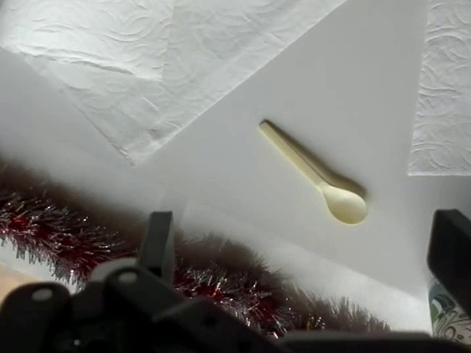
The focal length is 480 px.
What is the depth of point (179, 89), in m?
0.460
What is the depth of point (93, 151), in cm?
51.9
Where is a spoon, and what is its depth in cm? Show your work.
Pixel: (343, 193)
Endpoints: (266, 120), (364, 218)
Span in the image = sqrt((364 - 266)^2 + (218 - 120)^2) = 139 px
Physical span: about 14.5 cm
Distance from the camera = focal length * physical span / span in the image = 480 * 14.5 / 139 = 50.1 cm
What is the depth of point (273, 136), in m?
0.467
